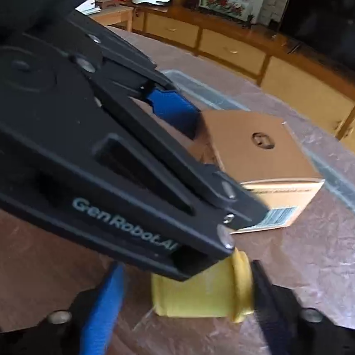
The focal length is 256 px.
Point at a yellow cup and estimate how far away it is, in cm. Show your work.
Location: (199, 295)
Edge pixels: (150, 290), (252, 285)
Apparent span = sqrt((252 - 150)^2 + (290 - 285)^2) = 102 px
Real span ≈ 4.2 cm
Distance = focal length * real span / apparent span = 256 * 4.2 / 102 = 10.5 cm
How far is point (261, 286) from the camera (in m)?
0.094
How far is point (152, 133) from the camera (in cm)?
7.5
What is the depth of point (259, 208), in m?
0.111
